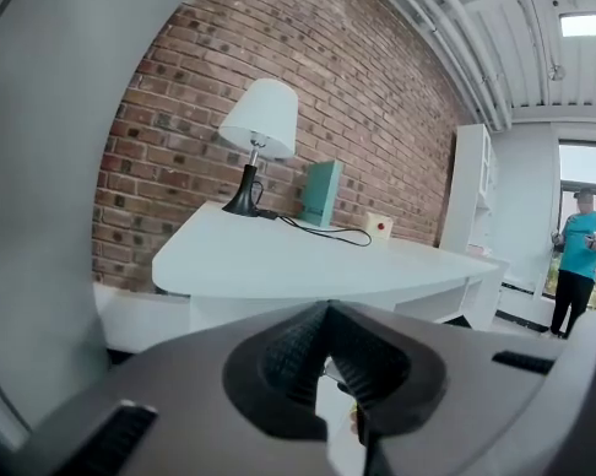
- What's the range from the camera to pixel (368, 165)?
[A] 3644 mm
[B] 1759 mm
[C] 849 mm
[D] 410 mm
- [C] 849 mm
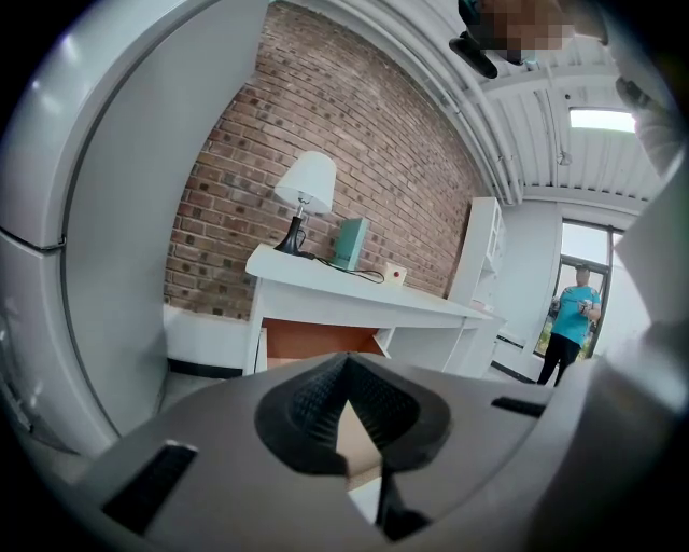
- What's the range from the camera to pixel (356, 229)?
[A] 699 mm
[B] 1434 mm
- [A] 699 mm
